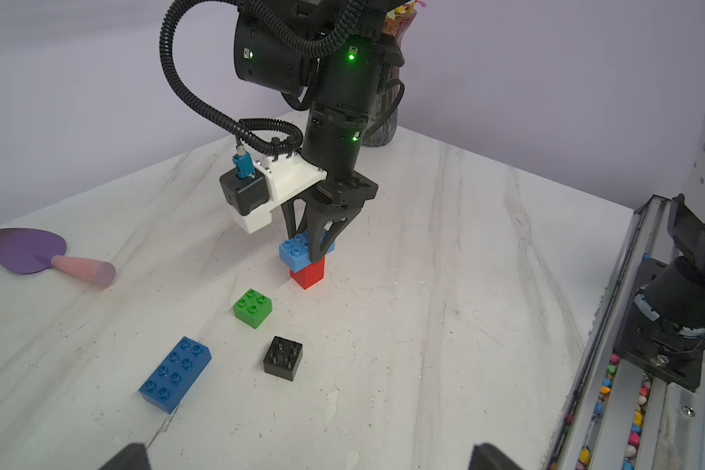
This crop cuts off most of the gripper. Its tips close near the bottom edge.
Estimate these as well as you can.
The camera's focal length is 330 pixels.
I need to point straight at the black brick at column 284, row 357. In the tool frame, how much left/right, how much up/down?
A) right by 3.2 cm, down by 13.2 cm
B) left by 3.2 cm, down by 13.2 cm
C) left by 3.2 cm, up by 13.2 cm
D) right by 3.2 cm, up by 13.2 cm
B) left by 3.2 cm, down by 13.2 cm
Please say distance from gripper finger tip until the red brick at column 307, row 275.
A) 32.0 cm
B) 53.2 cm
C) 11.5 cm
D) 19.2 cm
A) 32.0 cm
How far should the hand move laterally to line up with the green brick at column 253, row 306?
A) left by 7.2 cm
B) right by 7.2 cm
A) left by 7.2 cm
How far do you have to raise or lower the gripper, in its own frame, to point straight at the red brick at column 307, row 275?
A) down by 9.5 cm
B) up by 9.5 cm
A) down by 9.5 cm
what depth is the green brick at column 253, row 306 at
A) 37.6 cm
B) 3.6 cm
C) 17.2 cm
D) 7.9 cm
A) 37.6 cm
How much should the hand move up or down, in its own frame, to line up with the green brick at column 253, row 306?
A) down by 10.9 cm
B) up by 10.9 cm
A) down by 10.9 cm
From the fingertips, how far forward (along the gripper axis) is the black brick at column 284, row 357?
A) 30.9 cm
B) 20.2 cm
B) 20.2 cm
